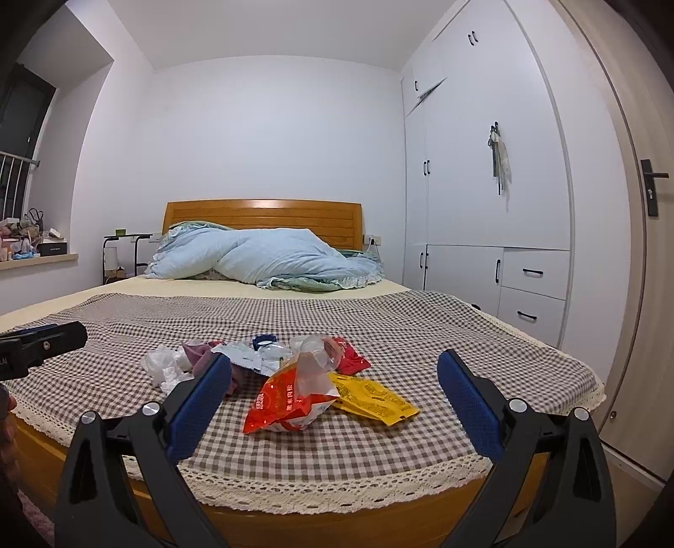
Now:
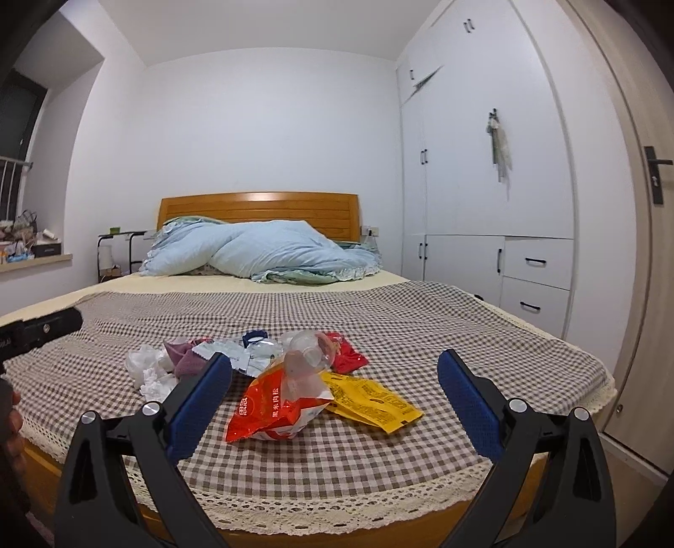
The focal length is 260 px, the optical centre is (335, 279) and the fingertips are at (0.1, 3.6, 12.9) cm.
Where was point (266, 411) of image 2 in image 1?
[280, 405]
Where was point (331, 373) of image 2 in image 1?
[337, 374]
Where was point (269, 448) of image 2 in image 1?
[282, 438]
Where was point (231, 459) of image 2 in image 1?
[249, 448]
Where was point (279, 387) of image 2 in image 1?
[292, 384]
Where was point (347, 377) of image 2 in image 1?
[351, 378]
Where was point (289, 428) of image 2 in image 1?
[302, 420]
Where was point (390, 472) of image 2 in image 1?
[390, 459]
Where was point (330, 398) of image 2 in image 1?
[336, 395]
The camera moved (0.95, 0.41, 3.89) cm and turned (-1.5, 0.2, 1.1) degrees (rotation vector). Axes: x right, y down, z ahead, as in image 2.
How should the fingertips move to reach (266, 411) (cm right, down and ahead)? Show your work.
Match in image 1: (280, 405)
Lens distortion: too large to triangulate
Estimated depth ≈ 23.0 cm
Right of the camera ≈ -6.9 cm
Down from the camera ≈ 13.2 cm
From the fingertips = (right, down, depth) − fingertips = (-6.9, 13.2, 23.0) − (0.1, 3.6, 12.9) = (-7.0, 9.6, 10.1) cm
Would closing now pinch that exact spot? no
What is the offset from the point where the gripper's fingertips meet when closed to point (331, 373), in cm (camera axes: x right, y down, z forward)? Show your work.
Match in image 1: (337, 374)
Lens distortion: small
Corrected for the turn = (337, 374) rotated by (1.5, -0.2, -1.1) degrees = (338, 366)
Disparity in x = 338 − 331 = 7 px, too small to triangulate
Estimated depth ≈ 35.5 cm
Right of the camera ≈ -0.5 cm
Down from the camera ≈ 13.4 cm
From the fingertips = (right, down, depth) − fingertips = (-0.5, 13.4, 35.5) − (0.1, 3.6, 12.9) = (-0.6, 9.8, 22.6) cm
Would closing now pinch that exact spot? no
